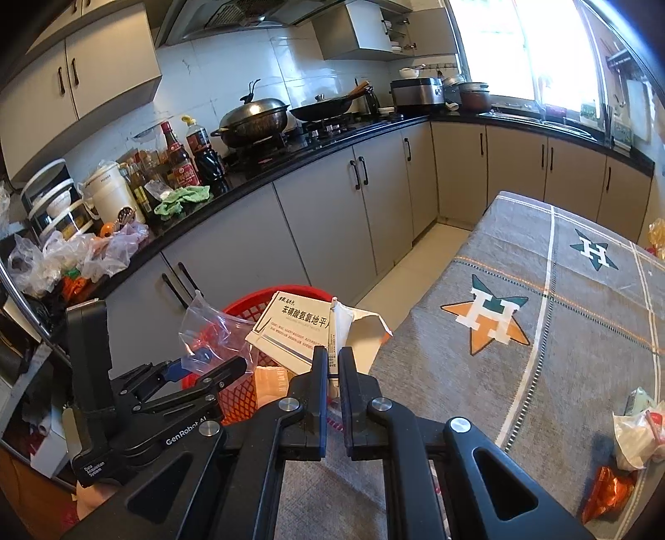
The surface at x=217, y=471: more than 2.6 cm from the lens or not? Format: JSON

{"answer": true}

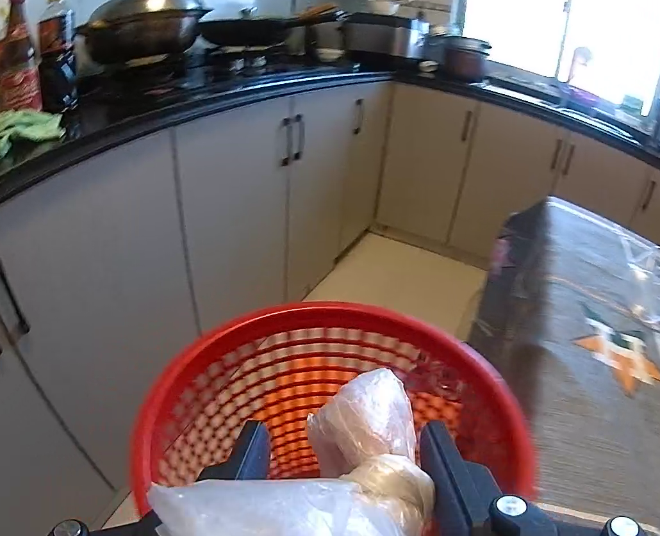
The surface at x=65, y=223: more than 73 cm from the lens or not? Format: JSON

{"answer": false}

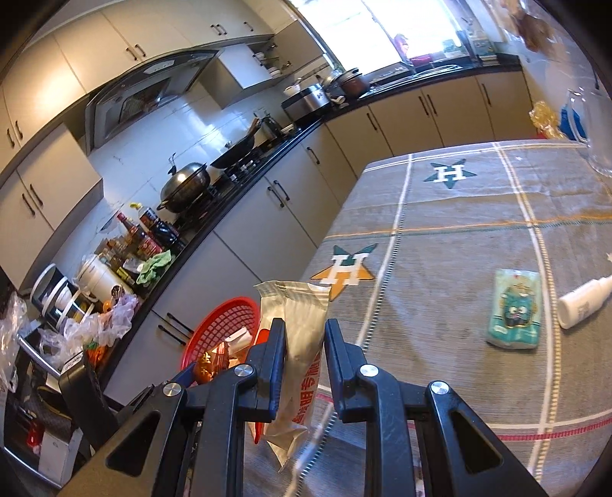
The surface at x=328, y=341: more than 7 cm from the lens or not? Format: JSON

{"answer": true}

